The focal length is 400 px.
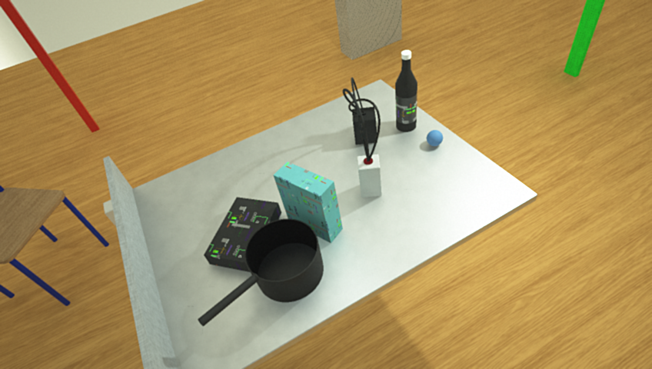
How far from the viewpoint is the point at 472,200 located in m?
1.220

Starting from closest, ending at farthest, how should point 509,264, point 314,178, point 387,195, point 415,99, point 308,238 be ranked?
point 314,178 → point 308,238 → point 387,195 → point 415,99 → point 509,264

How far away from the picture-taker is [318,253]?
1.048 meters

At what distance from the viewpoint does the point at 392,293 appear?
6.257 ft

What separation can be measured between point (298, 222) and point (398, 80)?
0.612 meters

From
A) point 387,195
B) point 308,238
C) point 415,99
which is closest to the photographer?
point 308,238

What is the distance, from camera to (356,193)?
130.9 cm

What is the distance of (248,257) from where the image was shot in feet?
3.549

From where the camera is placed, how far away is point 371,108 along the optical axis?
1430 millimetres

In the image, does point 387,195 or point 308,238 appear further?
point 387,195

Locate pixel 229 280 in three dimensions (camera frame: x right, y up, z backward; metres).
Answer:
(-0.278, -0.276, -1.148)

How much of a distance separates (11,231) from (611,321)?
2748 mm

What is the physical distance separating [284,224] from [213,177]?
0.459 m

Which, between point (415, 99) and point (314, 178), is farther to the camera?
point (415, 99)

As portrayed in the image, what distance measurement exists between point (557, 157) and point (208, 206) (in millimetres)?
2038

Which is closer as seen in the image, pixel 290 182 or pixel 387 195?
pixel 290 182

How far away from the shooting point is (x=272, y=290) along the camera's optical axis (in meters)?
1.033

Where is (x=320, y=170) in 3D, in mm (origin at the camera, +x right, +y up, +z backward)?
(-20, 50, -1409)

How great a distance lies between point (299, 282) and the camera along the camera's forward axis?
101.6 cm

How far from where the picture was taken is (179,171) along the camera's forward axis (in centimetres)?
151.4

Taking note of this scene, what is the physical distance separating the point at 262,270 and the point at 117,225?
436 mm

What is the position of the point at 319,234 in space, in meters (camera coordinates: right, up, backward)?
(-0.020, -0.148, -1.190)

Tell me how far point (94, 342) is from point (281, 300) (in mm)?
1431
